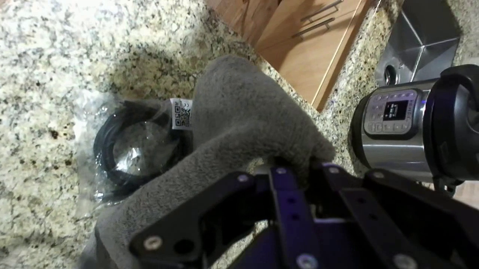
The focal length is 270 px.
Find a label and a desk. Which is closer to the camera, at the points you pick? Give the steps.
Label: pixel (182, 113), depth ≈ 43.2 cm
Desk: pixel (41, 149), depth ≈ 36.0 cm
Compare the depths: 36.0 < 43.2
Answer: desk
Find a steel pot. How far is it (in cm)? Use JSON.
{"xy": [391, 155], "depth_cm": 61.1}
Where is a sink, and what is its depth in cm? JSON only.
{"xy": [436, 60], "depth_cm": 114.3}
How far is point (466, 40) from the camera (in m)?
1.110
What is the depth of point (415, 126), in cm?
54.3
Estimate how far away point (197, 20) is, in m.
0.475
